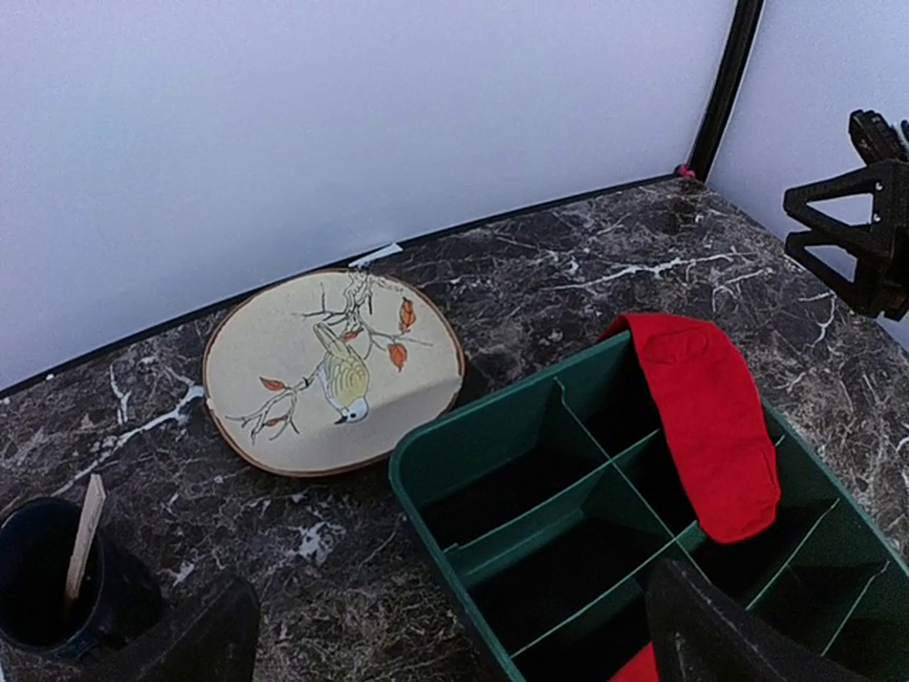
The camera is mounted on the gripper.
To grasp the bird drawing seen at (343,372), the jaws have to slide left.
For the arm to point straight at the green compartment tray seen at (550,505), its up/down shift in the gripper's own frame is 10 cm down.
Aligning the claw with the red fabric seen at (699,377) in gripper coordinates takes 17 cm right and 5 cm down.
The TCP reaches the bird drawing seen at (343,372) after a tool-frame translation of 8 cm left, 9 cm down and 27 cm forward.
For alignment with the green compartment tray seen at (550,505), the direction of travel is right.
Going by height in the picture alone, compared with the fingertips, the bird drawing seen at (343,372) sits higher.
